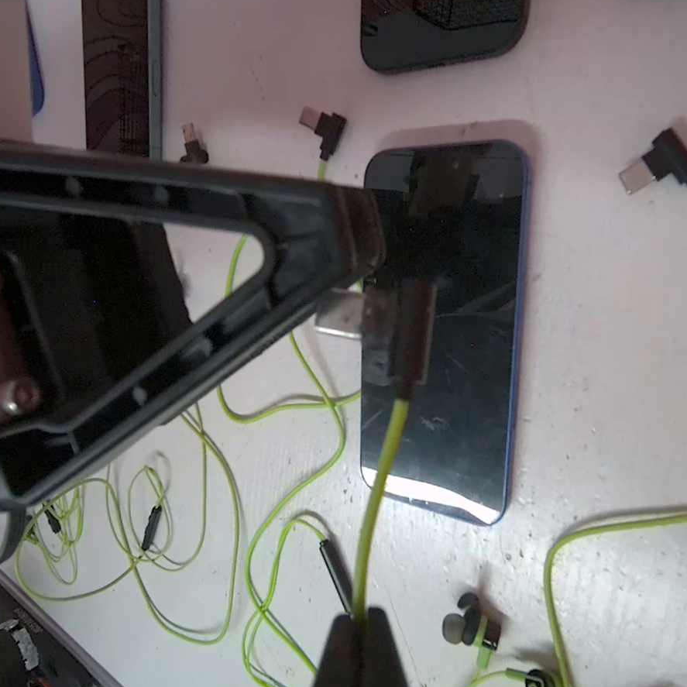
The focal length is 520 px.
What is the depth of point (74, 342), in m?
0.109
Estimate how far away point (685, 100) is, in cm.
17.6
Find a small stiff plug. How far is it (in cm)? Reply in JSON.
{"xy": [666, 160], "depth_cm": 17.7}
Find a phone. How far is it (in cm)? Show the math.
Location: (449, 193)
Edge pixels: (429, 508), (449, 145)
Apparent span = √((449 - 429)² + (508 - 145)²) = 364 px
Real span ≈ 15.0 cm
Distance = focal length × real span / apparent span = 520 × 15.0 / 364 = 21.4 cm
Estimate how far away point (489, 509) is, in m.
0.226
